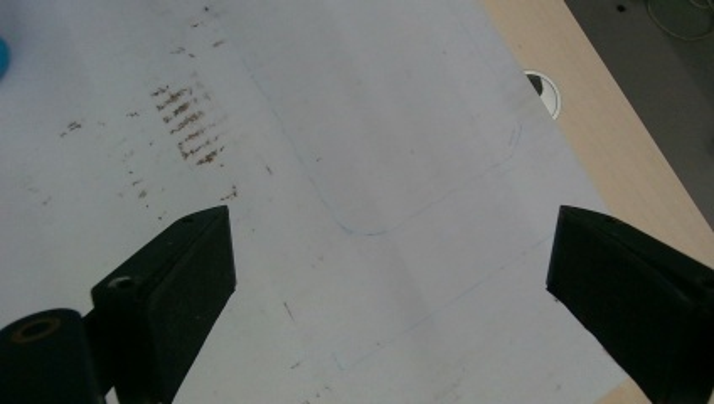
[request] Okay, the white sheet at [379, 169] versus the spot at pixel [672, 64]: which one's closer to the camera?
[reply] That would be the white sheet at [379, 169].
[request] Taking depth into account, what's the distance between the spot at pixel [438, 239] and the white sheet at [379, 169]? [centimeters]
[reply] approx 7.3 cm
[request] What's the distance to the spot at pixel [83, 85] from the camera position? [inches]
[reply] Estimated at 11.1 in.
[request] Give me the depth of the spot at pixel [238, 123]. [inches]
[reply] Looks like 11.3 in.
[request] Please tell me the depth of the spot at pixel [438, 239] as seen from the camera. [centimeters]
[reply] That's 29.1 cm.
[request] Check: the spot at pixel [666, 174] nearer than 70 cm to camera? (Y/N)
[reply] Y
